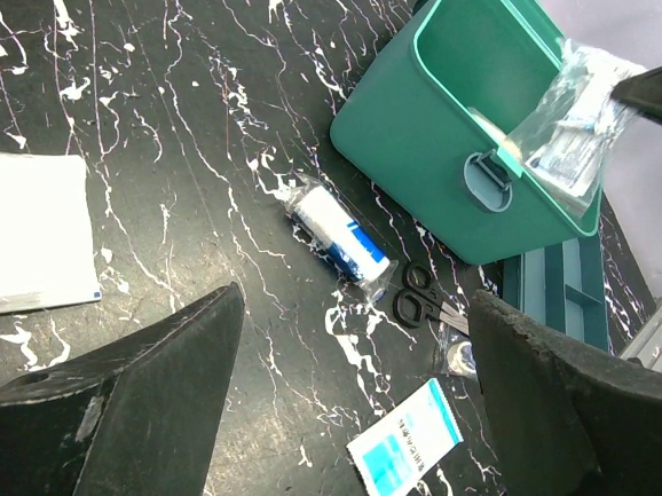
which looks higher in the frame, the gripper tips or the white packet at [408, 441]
the gripper tips
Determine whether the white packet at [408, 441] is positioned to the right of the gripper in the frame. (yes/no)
yes
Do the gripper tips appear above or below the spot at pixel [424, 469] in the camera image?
above
